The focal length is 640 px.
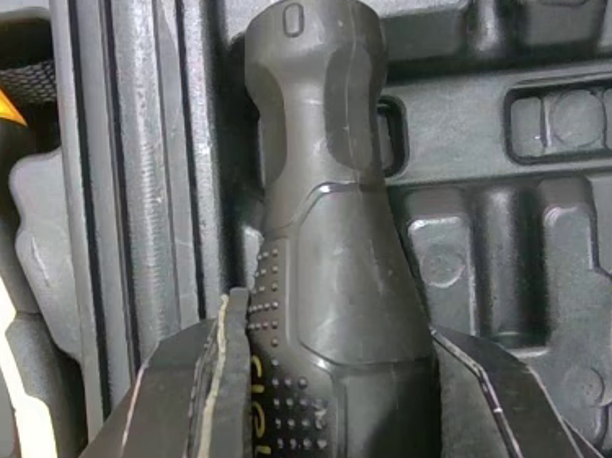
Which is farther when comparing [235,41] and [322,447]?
[235,41]

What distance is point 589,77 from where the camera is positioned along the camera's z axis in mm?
114

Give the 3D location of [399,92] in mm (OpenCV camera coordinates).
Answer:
(17, -25, 120)

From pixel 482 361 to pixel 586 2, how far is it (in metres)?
0.062

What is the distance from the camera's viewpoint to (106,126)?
10.9 cm

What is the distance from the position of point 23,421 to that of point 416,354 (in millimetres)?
75

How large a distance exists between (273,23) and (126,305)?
0.052 metres

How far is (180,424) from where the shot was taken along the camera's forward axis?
64 mm

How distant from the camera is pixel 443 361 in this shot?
0.265 feet

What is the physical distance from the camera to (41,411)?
0.112 metres

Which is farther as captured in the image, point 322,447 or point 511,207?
point 511,207

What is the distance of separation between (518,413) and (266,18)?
0.208ft

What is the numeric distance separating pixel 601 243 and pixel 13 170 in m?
0.106

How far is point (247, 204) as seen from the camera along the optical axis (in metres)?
0.114

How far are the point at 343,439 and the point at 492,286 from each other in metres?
0.049

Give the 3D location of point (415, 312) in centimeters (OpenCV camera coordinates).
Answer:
(1.4, 1.1, 8.2)

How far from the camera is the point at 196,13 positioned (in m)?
0.108

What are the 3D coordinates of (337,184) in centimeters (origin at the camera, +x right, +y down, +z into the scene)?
(0.4, -0.6, 8.5)

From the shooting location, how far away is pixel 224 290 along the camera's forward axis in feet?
0.361

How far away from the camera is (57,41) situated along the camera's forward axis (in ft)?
0.362

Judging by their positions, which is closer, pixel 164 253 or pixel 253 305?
pixel 253 305
